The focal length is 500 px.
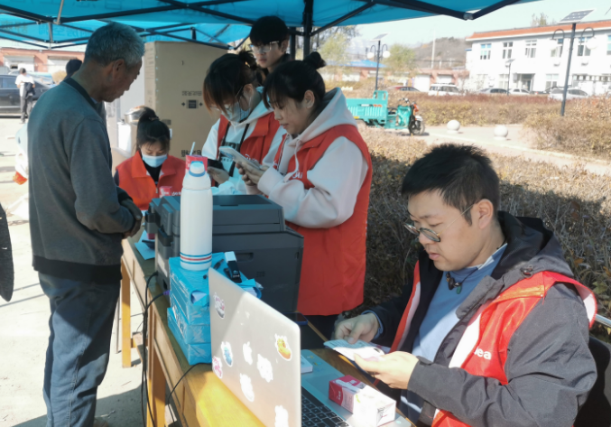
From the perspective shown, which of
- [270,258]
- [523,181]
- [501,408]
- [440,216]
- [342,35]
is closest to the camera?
[501,408]

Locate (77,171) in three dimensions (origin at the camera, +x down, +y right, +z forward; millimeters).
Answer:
(-150, -823, 1794)

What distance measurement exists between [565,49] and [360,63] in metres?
22.2

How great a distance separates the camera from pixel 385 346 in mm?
1679

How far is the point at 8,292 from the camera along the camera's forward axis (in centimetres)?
176

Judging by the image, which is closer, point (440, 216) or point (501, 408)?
point (501, 408)

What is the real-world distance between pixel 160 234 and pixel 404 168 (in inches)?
134

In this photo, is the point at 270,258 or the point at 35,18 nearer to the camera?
the point at 270,258

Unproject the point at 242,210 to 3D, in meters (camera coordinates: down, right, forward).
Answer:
(-0.01, -0.20, 1.54)

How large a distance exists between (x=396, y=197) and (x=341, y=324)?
2.60 m

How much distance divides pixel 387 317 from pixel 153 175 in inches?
85.5

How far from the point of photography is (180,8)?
4.45 m

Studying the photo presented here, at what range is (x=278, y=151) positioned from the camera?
7.47ft

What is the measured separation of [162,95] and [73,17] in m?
1.07

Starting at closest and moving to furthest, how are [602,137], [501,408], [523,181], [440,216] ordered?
1. [501,408]
2. [440,216]
3. [523,181]
4. [602,137]

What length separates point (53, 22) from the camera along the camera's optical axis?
4676mm

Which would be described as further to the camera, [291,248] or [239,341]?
[291,248]

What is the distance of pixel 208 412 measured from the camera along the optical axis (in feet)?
3.73

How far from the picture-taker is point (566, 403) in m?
1.00

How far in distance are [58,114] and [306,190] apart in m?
0.93

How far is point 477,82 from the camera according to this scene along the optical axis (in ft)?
148

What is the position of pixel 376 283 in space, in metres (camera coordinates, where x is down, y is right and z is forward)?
(0.48, 0.49, 3.43)

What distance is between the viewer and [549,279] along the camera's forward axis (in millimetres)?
1130
